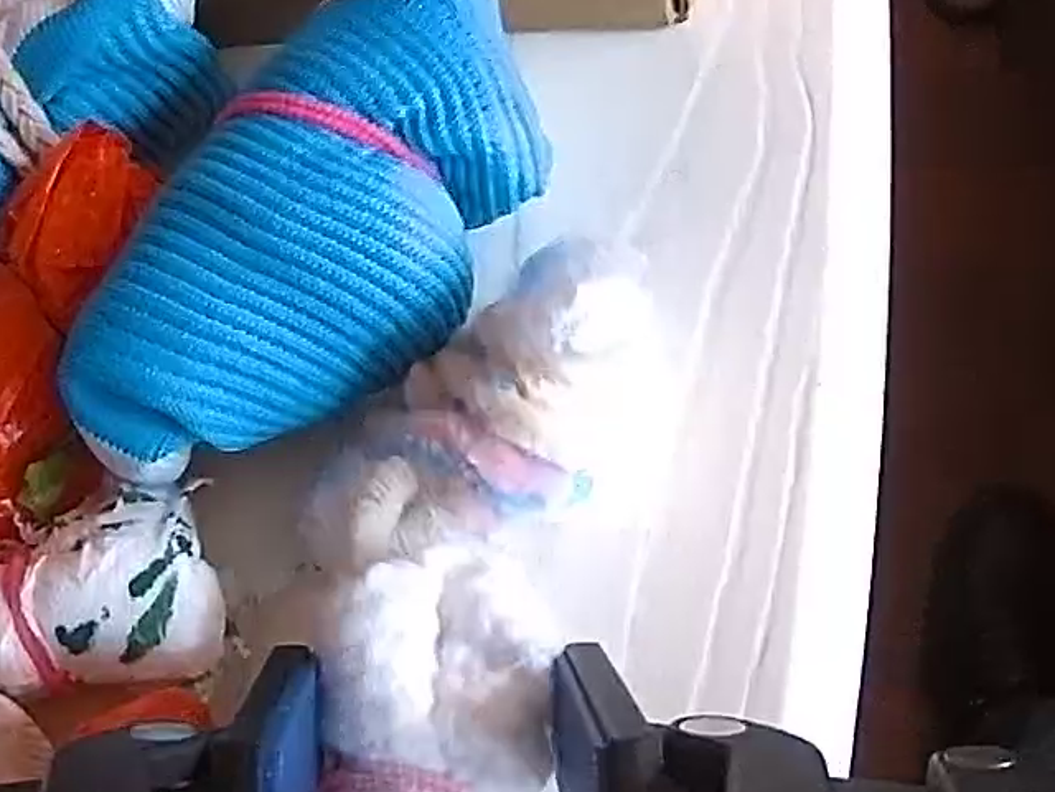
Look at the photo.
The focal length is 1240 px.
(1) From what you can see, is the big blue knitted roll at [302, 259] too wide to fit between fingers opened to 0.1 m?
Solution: Nope.
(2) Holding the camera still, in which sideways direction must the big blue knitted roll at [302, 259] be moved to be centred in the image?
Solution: Right.
